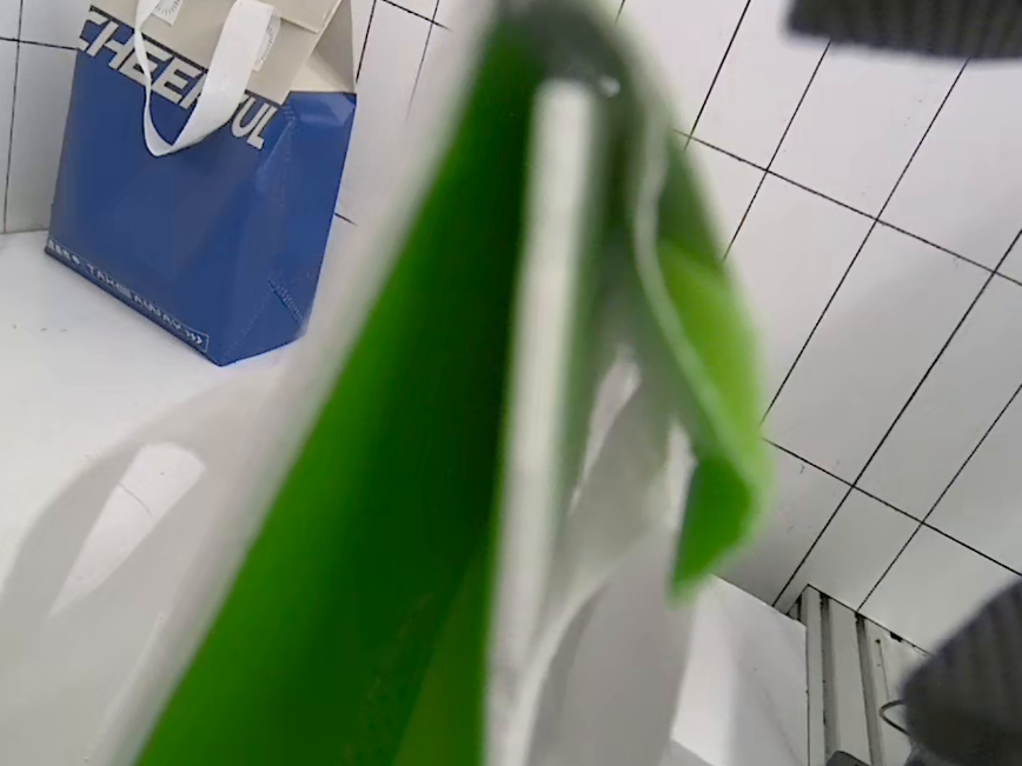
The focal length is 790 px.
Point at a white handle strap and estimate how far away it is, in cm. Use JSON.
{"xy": [252, 15], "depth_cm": 52.6}
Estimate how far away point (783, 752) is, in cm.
45.9
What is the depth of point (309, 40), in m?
0.522
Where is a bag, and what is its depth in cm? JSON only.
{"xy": [213, 104], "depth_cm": 53.9}
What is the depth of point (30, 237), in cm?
65.2
